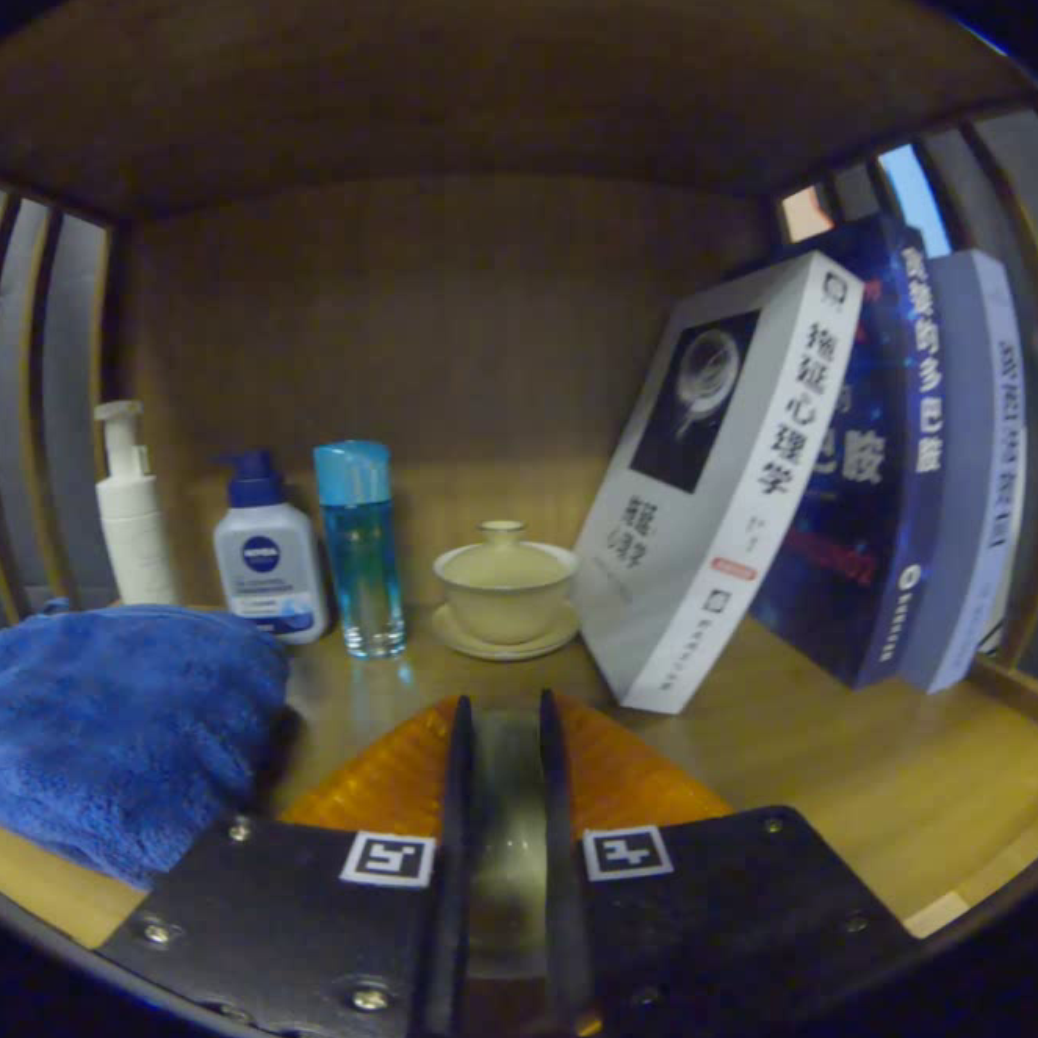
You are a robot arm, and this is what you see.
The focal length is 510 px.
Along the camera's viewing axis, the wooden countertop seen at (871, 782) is 13 cm out.
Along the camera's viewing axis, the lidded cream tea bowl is 25 cm out.
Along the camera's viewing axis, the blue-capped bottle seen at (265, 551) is 27 cm out.
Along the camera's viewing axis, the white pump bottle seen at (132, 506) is 26 cm out.
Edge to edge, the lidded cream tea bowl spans 7 cm.
